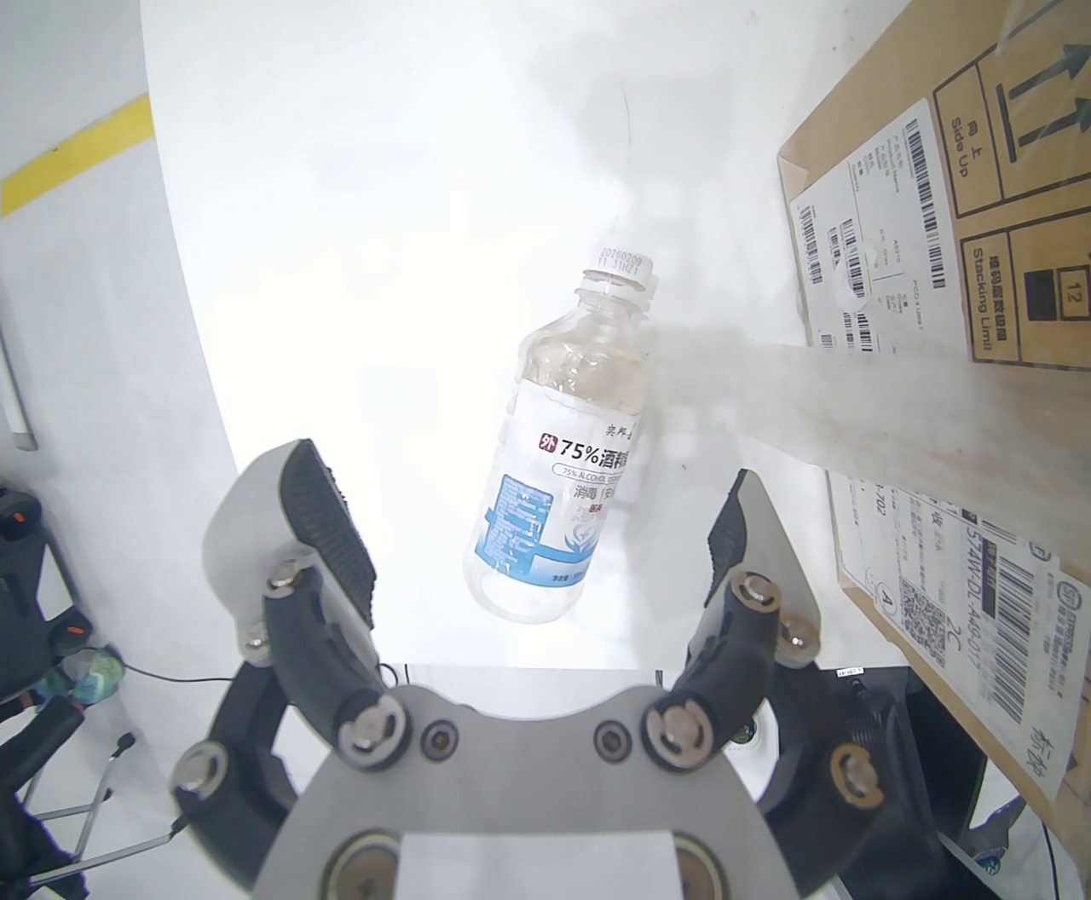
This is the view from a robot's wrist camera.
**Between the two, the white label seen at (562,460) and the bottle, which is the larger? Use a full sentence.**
Measured along its longest side, the larger of the white label seen at (562,460) and the bottle is the bottle.

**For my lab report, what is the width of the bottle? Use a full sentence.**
The real-world width of the bottle is close to 0.057m.

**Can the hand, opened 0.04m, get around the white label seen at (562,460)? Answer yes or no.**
no

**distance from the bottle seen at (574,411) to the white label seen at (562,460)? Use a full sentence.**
The real-world distance between the bottle seen at (574,411) and the white label seen at (562,460) is approximately 0.021m.

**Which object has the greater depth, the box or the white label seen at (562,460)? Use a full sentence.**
Depth comparison of the box and the white label seen at (562,460): the farther is the white label.

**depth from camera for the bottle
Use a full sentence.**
The camera is separated from the bottle by 0.168m.

